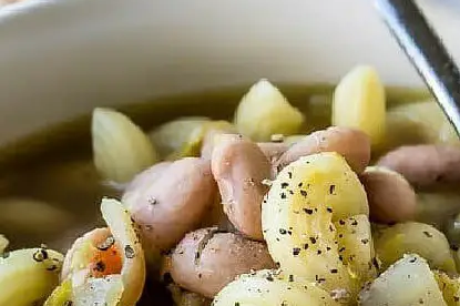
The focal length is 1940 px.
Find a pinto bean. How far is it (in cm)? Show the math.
Position in the image: (214, 259)
Edge pixels: (163, 268), (267, 252)
Span in pixels = √((267 - 163)² + (268 - 252)²) = 105 px
Actual span ≈ 1.6 cm
Distance = focal length × actual span / span in pixels = 1940 × 1.6 / 105 = 29.6 cm
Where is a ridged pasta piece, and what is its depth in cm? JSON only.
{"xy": [98, 285], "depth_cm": 28.2}
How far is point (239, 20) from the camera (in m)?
0.354
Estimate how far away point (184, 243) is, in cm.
29.1
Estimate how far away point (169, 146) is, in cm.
34.2
